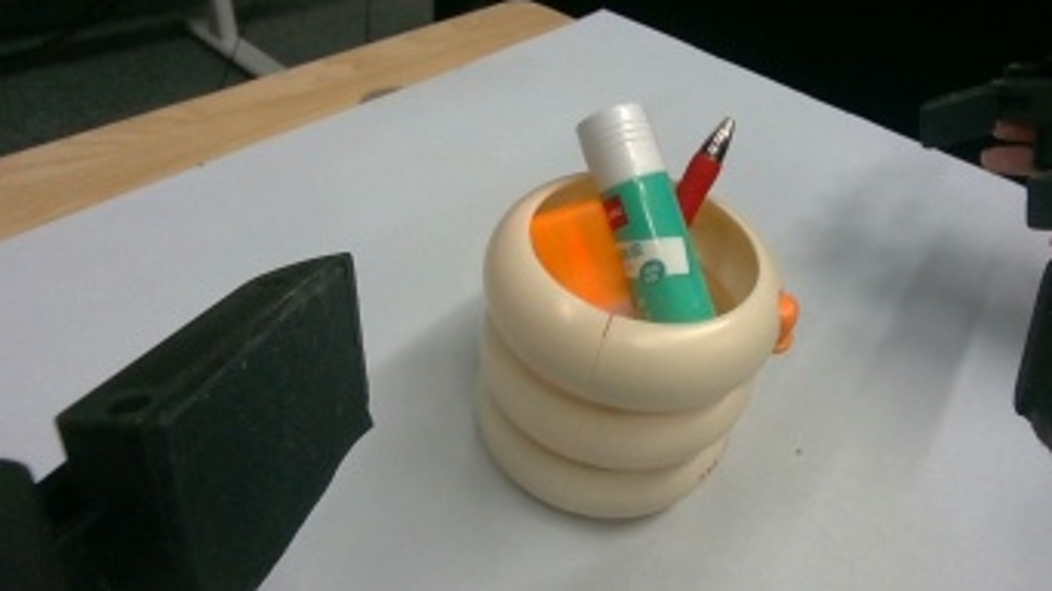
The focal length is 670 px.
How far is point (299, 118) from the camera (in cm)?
45.0
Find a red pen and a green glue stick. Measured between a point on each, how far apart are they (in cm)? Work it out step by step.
Red pen: pixel (705, 161), depth ≈ 23.7 cm
Green glue stick: pixel (616, 136), depth ≈ 21.9 cm
Difference in the image plane ≈ 3.2 cm
Depth difference = 23.7 − 21.9 = 1.8 cm
Distance = √(difference in the image plane² + depth difference²) = √(3.2² + 1.8²) = 3.7 cm
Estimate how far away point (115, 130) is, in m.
0.404
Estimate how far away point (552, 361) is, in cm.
20.0
